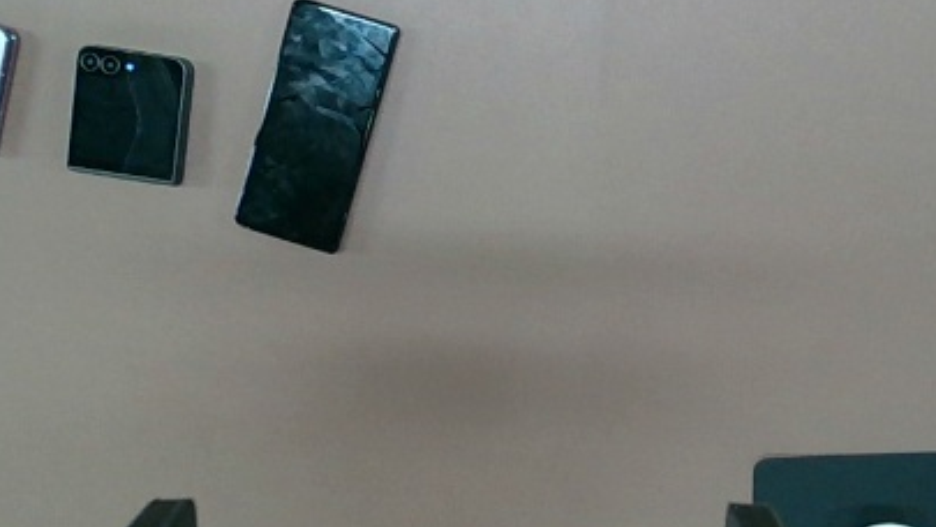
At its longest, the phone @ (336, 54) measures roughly 154 millimetres.
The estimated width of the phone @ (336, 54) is 69 millimetres.
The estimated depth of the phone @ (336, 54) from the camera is 579 millimetres.
